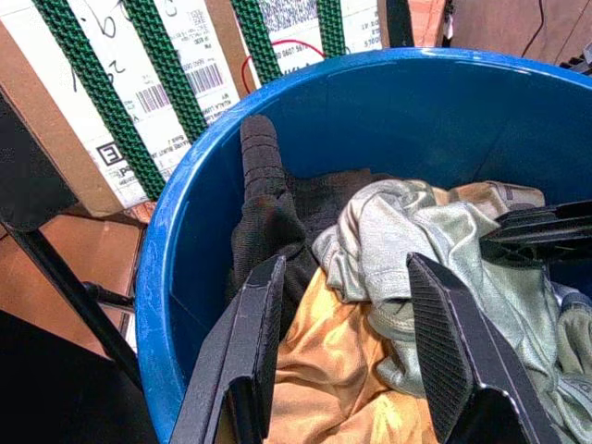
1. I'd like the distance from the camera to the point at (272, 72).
24cm
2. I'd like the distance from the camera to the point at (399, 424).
20cm
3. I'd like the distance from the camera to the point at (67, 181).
22cm
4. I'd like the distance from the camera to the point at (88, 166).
22cm
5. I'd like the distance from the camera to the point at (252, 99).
22cm
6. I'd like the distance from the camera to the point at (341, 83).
24cm
